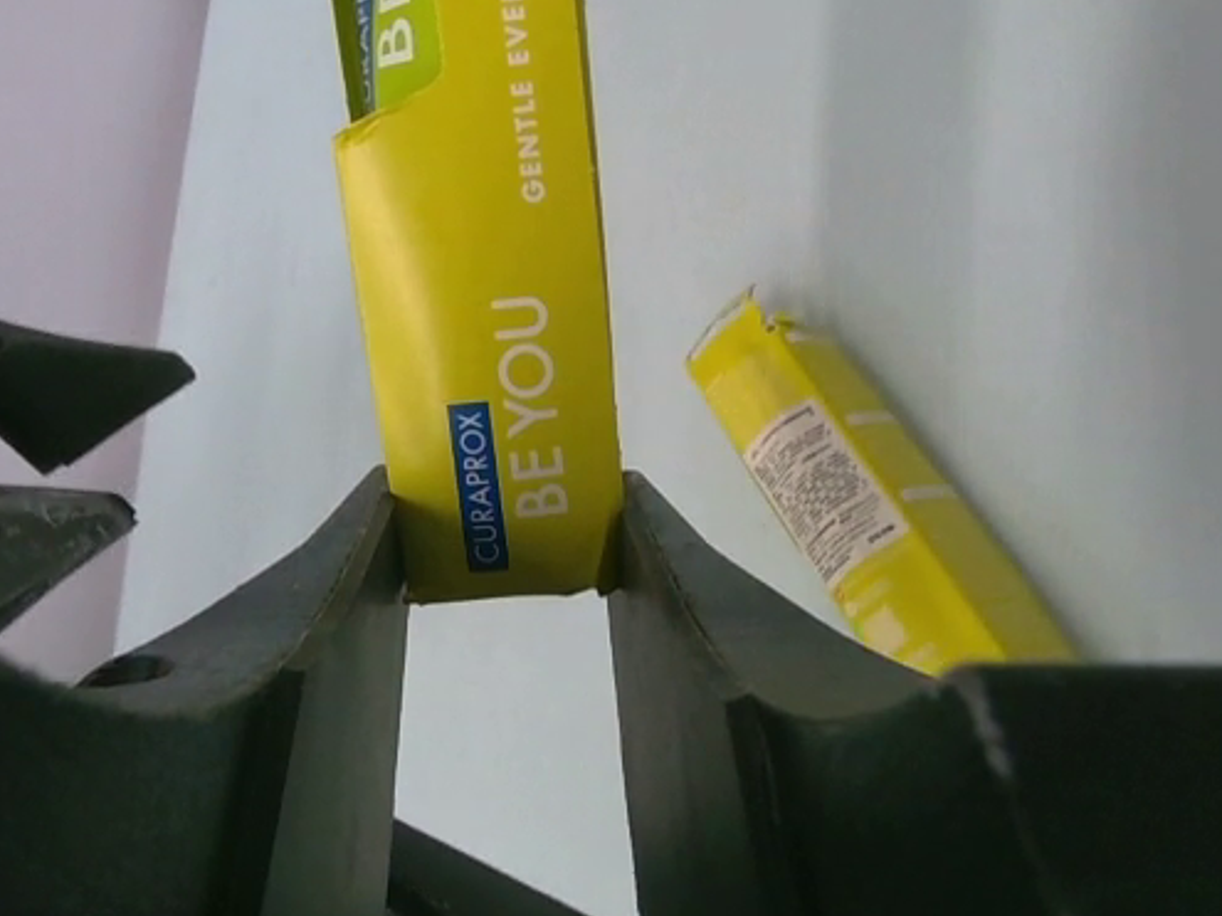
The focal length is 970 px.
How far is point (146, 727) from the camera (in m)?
0.044
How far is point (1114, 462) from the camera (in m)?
0.269
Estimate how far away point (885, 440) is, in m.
0.299
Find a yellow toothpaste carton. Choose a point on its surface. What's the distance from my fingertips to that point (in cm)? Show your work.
Where the fingertips would meet: pixel (511, 482), depth ≈ 14.9 cm
Yellow toothpaste carton: pixel (929, 588), depth ≈ 26.7 cm
Forward = object depth - fingertip depth = 26.7 - 14.9 = 11.8 cm
Right of the fingertips ≈ 11.5 cm
Down from the fingertips ≈ 4.3 cm
Straight-line distance = √(forward² + right² + down²) = √(11.8² + 11.5² + 4.3²) = 17.0 cm
